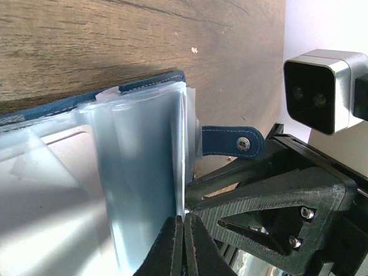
From the viewpoint of this photo, the pale card at (x=43, y=196) is 3 in away.
Depth comparison of the spot at pixel (x=37, y=136) and the spot at pixel (x=364, y=94): the farther is the spot at pixel (x=364, y=94).
When the spot at pixel (x=20, y=93) and the spot at pixel (x=324, y=254) are compared by camera distance, the farther is the spot at pixel (x=324, y=254).
From the viewpoint of this photo, the spot at pixel (x=157, y=33) is 5 in away.
